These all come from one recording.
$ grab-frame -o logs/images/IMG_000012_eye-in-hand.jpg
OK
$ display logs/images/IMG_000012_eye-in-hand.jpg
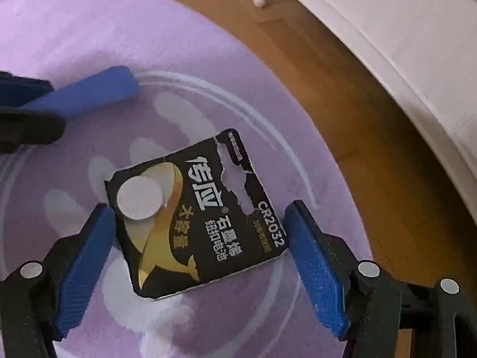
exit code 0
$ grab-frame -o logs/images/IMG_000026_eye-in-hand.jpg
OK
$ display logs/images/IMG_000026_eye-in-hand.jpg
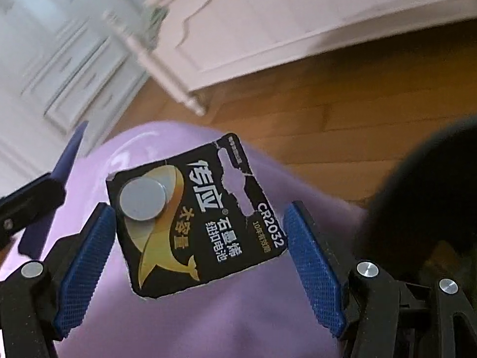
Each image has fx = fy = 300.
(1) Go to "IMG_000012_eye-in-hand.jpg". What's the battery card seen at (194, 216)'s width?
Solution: 0.064 m wide.
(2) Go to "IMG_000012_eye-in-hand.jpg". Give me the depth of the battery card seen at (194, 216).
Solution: Approximately 0.120 m.
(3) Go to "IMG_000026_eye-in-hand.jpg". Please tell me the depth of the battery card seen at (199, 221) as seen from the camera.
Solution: Roughly 0.120 m.
